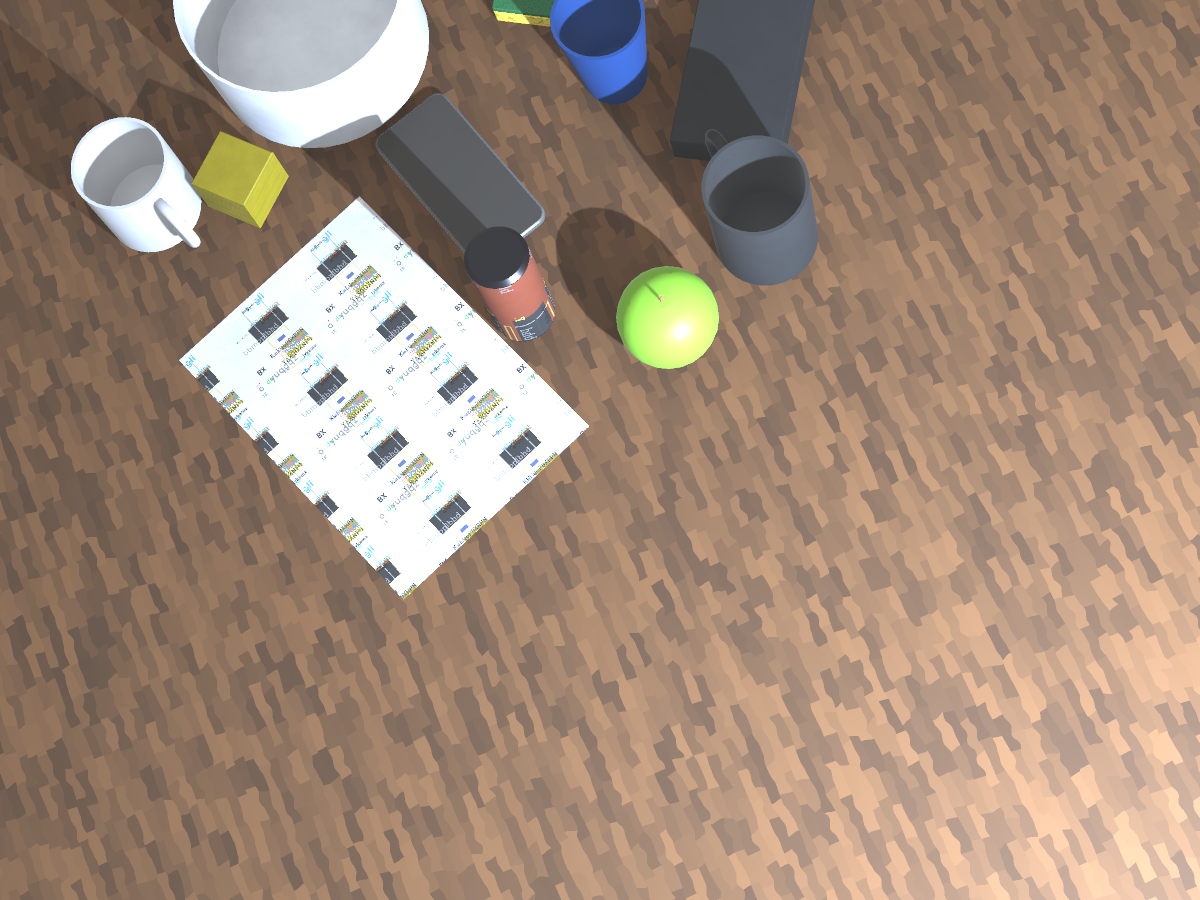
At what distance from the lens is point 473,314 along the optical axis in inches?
84.20

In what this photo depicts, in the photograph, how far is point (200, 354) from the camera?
7.101 ft

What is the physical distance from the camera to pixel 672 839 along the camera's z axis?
1.983 metres

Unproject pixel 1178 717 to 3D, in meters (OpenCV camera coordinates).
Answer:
(0.448, 0.207, 1.954)

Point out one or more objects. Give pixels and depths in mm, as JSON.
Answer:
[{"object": "mug", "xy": [128, 176], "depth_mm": 2221}, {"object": "block", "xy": [240, 179], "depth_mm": 2149}]

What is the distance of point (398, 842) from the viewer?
6.609ft

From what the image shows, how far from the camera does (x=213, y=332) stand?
85.38 inches

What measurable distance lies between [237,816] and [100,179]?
567 millimetres

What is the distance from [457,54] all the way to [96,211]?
13.51 inches

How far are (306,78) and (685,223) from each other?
0.368m

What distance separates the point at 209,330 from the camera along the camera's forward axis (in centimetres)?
217.0

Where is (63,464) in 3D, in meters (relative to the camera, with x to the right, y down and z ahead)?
(-0.457, 0.012, 2.153)

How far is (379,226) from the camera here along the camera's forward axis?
217.5cm

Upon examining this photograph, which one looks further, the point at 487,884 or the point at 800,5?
the point at 800,5

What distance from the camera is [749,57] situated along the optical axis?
213.3cm
